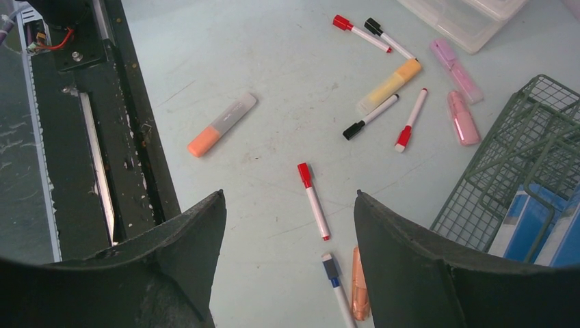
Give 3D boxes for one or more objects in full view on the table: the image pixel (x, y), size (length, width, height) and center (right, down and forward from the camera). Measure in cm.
- orange highlighter: [218, 128], [11.8, 2.4, 1.7], [-9.3, -5.5, 41.6] cm
- yellow highlighter: [411, 67], [11.5, 2.4, 1.8], [14.8, -11.4, 43.6] cm
- pink highlighter: [440, 47], [11.4, 2.7, 1.6], [25.4, -14.2, 44.8] cm

